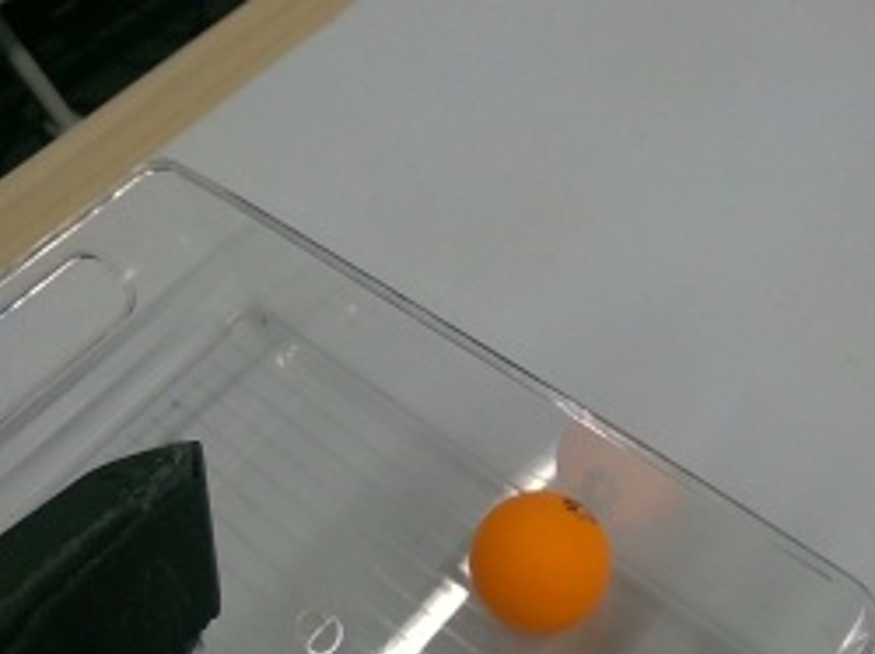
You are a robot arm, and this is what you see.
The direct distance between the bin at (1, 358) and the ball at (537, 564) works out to 19.3 cm.
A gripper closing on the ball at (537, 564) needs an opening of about 3.9 cm.
